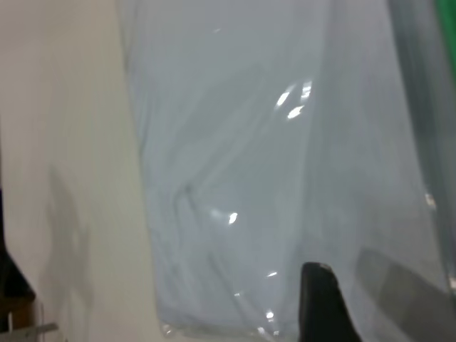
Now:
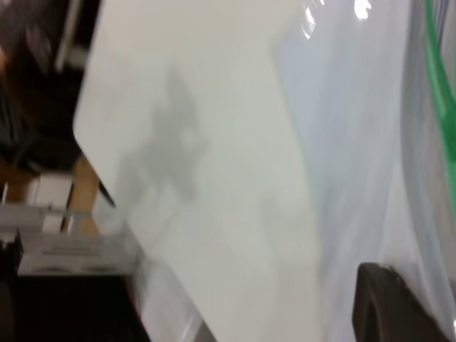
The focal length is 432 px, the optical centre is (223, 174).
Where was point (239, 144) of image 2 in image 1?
[109, 174]
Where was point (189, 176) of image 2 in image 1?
[83, 231]
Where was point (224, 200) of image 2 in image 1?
[116, 246]
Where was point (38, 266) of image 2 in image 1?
out of view
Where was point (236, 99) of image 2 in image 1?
[93, 123]
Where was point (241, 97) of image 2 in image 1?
[95, 119]
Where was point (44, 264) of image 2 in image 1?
out of view
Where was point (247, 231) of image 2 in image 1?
[143, 275]
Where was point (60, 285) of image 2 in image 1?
out of view
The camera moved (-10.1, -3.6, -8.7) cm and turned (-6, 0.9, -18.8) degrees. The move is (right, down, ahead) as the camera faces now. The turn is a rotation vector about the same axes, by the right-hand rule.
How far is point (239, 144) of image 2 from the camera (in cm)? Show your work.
Match in image 1: (109, 174)
Lens distortion: small
Without the rotation = (109, 174) rotated by (6, -0.9, 18.8) degrees = (114, 91)
Disparity in x = 114 - 239 = -125 px
Pixels from centre = 114 - 223 = -109 px
Depth = (focal length * move right - pixels from centre * move ahead) / disparity = (432 * (-10.1) - (-109) * (-8.7)) / (-125) = (-4363.2 - 948.3) / (-125) = -5311.5 / (-125) = 42.5 cm
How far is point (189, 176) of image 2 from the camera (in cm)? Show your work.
Match in image 1: (83, 231)
Lens distortion: small
Without the rotation = (83, 231) rotated by (6, -0.9, 18.8) degrees = (72, 137)
Disparity in x = 72 - 189 = -117 px
Pixels from centre = 72 - 223 = -151 px
Depth = (focal length * move right - pixels from centre * move ahead) / disparity = (432 * (-10.1) - (-151) * (-8.7)) / (-117) = (-4363.2 - 1313.7) / (-117) = -5676.9 / (-117) = 48.5 cm
